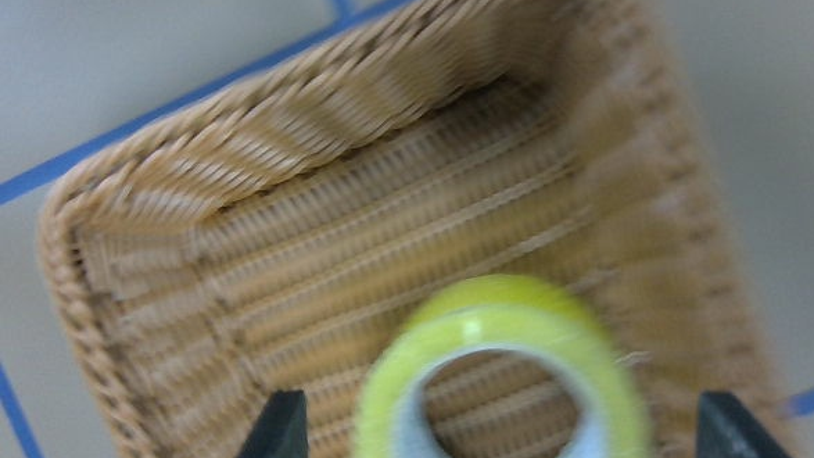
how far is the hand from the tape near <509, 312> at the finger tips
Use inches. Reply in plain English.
That's about 3.3 inches.

